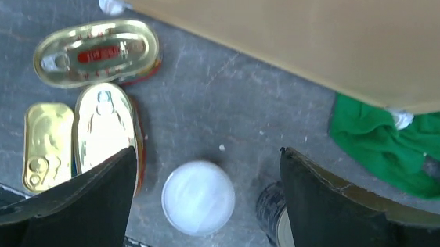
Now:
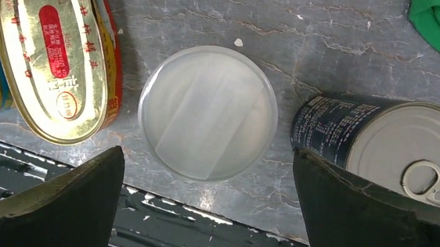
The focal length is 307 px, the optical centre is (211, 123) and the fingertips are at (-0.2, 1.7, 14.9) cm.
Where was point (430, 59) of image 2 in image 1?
[347, 162]
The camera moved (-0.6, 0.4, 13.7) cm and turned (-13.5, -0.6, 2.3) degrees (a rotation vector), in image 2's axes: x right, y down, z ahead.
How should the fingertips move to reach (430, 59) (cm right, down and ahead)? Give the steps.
In image 1: (347, 162)
Lens distortion: small
Without the rotation = (347, 162) rotated by (13.5, 0.6, -2.3) degrees = (351, 84)
Shift in x = 351 - 430 = -79 px
Pixels from centre = 351 - 211 = 140 px
Depth = (focal length * move right - pixels from centre * move ahead) / shift = (307 * (-0.6) - 140 * 13.7) / (-79) = (-184.2 - 1918) / (-79) = -2102.2 / (-79) = 26.6 cm
Right of the camera: about 19.3 cm
Down from the camera: about -5.6 cm
Offset = (right, down, depth) - fingertips = (19.3, -5.6, 26.6) - (-0.2, 1.7, 14.9) = (19.5, -7.3, 11.7) cm
Between the fingers? no
